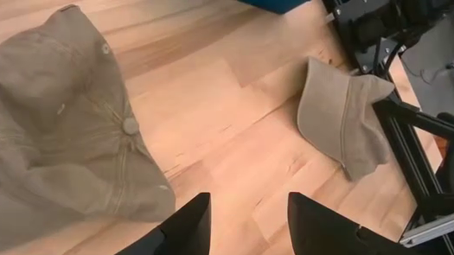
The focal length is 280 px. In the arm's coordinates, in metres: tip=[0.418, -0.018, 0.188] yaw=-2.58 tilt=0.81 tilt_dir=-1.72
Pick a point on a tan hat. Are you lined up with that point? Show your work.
Tan hat: at (51, 148)
Spot straight below the gripper: (135, 216)
Error right in the picture ~ -0.064 m
Error up in the picture ~ 0.057 m
Picture right, in the arm's axes = (cos(yaw), sin(yaw)) = (cos(-2.58), sin(-2.58)) = (-0.846, -0.533)
Picture up, in the arm's axes = (-sin(yaw), cos(yaw)) = (0.533, -0.846)
Move = error right * picture right + error up * picture up = -0.064 * (-0.846, -0.533) + 0.057 * (0.533, -0.846) = (0.085, -0.014) m
New position = tip + move = (0.418, -0.018) + (0.085, -0.014) = (0.503, -0.032) m
Distance to move = sqrt(0.085**2 + (-0.014)**2) = 0.086 m
Lined up (within 0.02 m)? 0.086 >= 0.02, so no
